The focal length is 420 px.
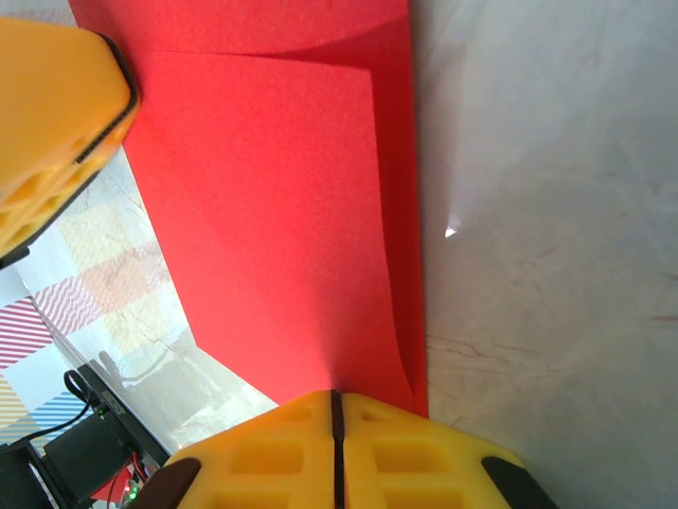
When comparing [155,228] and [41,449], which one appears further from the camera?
[41,449]

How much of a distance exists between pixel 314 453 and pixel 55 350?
28.37 inches

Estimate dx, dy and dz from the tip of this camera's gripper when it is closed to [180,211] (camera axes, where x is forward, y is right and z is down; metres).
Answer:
(0.012, -0.040, -0.046)

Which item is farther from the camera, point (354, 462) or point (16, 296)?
point (16, 296)

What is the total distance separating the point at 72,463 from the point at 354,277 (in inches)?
16.43

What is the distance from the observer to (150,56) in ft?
0.267

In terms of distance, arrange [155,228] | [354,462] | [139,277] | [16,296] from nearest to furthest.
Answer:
[354,462] < [155,228] < [139,277] < [16,296]

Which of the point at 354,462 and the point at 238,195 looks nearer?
the point at 354,462

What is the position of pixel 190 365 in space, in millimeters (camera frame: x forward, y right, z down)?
(169, -58, 44)

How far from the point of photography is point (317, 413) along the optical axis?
7.8 centimetres

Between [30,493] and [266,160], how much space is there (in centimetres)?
41.2

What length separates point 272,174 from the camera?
0.071 meters

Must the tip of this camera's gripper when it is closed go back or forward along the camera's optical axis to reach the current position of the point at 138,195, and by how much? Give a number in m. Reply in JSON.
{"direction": "forward", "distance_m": 0.030}

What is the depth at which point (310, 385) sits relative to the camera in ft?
0.324

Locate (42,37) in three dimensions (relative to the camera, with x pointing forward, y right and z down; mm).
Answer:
(77, -54, -41)

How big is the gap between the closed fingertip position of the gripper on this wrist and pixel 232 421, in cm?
8.8

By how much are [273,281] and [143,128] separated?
49 mm

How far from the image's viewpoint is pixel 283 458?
70mm

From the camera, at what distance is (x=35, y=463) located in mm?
360

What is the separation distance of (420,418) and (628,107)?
0.190 ft

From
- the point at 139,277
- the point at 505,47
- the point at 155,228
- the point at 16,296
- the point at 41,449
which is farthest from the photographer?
the point at 16,296

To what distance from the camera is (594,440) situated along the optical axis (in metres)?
0.053

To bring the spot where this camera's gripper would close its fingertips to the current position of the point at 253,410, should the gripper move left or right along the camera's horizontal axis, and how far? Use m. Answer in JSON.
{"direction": "left", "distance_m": 0.029}

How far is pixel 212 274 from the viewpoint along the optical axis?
109 millimetres

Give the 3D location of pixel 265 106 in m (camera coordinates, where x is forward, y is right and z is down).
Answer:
(0.065, -0.011, -0.023)

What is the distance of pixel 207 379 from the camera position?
161mm
